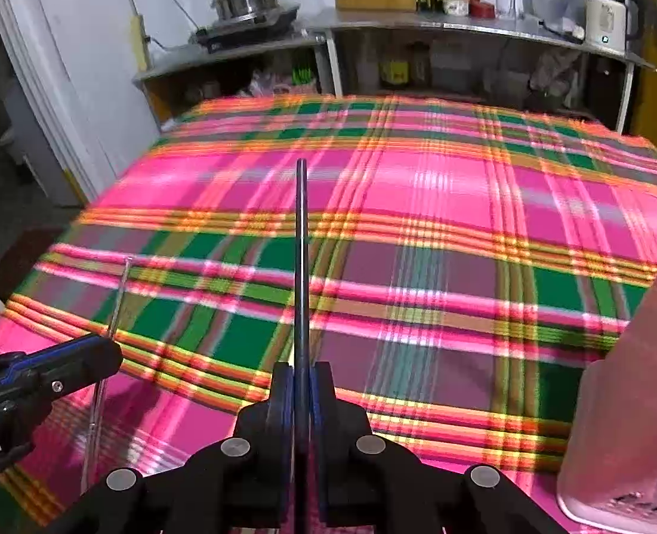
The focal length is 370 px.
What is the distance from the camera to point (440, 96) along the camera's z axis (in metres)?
1.281

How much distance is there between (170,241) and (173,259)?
2.9cm

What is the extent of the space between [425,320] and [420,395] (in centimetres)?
5.0

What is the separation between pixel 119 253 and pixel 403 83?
1.314 m

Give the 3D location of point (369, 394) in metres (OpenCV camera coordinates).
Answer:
(0.023, 0.069, 0.190)

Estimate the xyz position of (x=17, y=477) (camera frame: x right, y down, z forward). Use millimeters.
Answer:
(-216, 148, 155)

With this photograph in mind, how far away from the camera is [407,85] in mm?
1310

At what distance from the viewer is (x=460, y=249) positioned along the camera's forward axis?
0.823 ft

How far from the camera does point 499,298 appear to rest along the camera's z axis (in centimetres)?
22.1

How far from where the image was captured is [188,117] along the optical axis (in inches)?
21.32

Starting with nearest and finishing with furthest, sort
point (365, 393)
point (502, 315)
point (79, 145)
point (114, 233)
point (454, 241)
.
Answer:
point (365, 393), point (502, 315), point (454, 241), point (114, 233), point (79, 145)

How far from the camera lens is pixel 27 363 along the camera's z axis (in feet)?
0.383

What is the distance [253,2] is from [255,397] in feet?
4.283

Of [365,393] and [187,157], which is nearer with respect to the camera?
[365,393]

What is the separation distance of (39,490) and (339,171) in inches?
14.28

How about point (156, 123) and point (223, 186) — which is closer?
point (223, 186)

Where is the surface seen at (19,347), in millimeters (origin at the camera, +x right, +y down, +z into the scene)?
(-276, 70, 238)

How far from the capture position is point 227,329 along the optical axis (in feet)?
0.764

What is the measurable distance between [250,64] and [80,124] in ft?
2.105

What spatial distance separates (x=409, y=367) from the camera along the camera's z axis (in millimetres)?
198

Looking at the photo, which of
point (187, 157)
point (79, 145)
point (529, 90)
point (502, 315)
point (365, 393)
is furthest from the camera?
point (529, 90)

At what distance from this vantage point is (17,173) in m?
2.083

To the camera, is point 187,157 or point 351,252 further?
point 187,157
